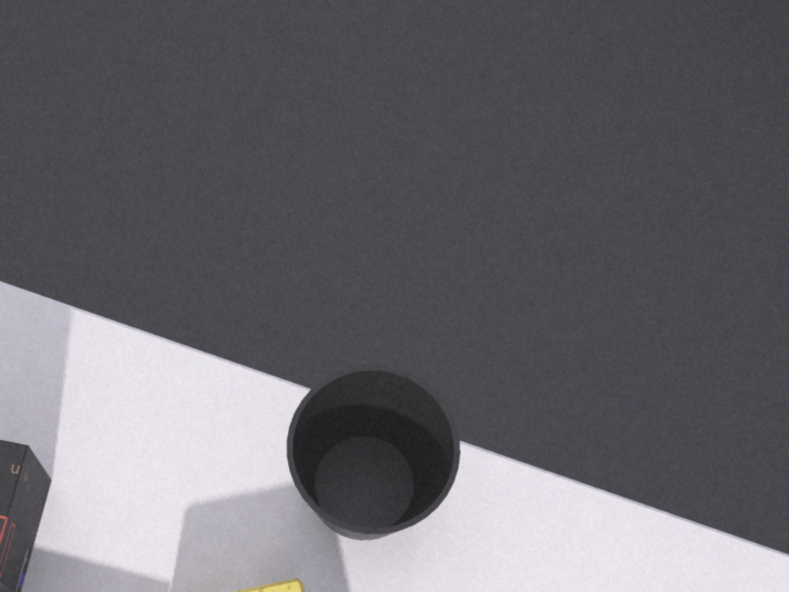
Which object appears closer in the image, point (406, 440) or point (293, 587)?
point (293, 587)

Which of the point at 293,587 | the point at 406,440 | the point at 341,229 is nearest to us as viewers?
the point at 293,587

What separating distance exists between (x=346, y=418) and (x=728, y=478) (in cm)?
86.0

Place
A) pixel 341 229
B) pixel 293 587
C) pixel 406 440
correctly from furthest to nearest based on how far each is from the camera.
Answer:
pixel 341 229
pixel 406 440
pixel 293 587

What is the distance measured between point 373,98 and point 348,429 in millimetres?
926

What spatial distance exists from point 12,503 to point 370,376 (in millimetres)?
178

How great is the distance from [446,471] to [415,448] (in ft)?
0.169

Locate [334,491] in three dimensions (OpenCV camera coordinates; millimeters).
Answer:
(-31, 102, 721)

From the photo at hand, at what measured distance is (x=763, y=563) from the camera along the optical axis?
2.393 feet

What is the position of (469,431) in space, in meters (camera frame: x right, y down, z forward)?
(0.080, 0.144, 1.465)

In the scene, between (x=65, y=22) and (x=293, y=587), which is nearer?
(x=293, y=587)

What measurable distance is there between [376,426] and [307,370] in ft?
2.486

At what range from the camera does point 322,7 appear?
1.635m

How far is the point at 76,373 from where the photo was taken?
73.7 cm

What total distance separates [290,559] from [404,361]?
782 millimetres

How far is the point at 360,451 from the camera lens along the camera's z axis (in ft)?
2.394

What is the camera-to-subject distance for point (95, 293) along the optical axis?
4.876 ft

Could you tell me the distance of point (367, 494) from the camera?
722 mm

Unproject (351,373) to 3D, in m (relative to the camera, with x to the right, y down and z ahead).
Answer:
(-0.021, 0.037, 0.665)

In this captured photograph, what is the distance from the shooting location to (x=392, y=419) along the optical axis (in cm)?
70.9

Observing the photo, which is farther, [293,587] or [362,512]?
[362,512]

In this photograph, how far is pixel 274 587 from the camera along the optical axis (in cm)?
66.6

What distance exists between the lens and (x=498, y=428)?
4.817 feet
